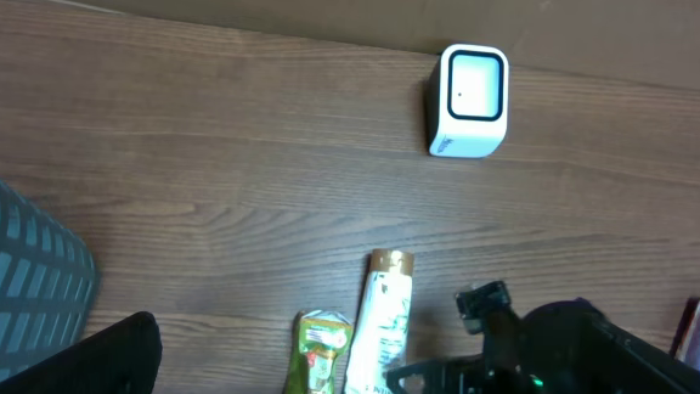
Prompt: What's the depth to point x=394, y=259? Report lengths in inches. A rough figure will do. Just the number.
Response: 17

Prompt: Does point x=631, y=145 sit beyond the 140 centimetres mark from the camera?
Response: no

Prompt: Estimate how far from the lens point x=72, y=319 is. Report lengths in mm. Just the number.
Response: 366

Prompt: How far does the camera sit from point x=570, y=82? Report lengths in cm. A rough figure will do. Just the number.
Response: 60

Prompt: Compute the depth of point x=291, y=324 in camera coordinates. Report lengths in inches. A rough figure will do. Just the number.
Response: 17

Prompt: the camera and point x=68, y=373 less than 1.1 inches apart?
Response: no

